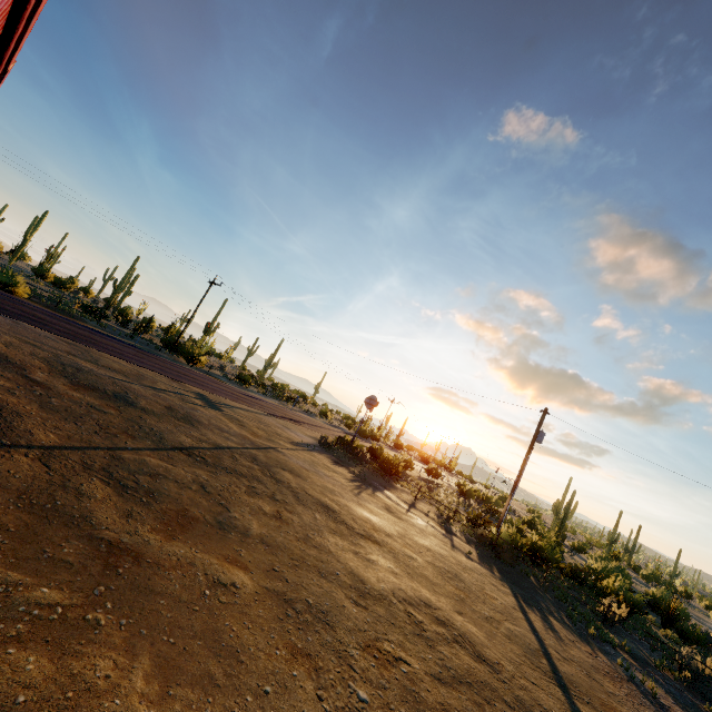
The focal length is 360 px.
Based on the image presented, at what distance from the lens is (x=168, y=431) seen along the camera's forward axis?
1099 centimetres

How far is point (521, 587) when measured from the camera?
1416 cm

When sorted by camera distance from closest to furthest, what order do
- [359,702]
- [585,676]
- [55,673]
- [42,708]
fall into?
1. [42,708]
2. [55,673]
3. [359,702]
4. [585,676]

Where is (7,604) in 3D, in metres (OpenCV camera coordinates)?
(-3.45, 2.46, 3.52)

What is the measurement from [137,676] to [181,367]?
25861mm

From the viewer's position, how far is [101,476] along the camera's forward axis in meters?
6.69

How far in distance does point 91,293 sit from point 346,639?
62.3 metres

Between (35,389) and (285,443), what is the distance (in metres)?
10.9

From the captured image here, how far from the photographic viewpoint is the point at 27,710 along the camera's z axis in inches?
109

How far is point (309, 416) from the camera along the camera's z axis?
4472 cm

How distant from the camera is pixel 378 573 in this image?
852 cm

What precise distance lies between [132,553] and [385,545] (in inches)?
295

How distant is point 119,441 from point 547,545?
21685mm

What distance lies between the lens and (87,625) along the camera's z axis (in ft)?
12.2

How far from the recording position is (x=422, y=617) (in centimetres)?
742

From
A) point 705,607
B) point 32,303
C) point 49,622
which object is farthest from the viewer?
point 705,607

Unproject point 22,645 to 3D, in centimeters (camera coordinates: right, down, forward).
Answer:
(-302, 263, 323)

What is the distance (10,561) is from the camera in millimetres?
4027

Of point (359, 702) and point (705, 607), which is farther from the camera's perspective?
point (705, 607)

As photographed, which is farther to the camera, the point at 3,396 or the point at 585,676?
the point at 585,676

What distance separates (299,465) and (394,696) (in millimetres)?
10383

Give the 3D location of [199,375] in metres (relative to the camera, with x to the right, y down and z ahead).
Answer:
(-12.06, 1.50, 27.47)

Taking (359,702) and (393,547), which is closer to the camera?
(359,702)
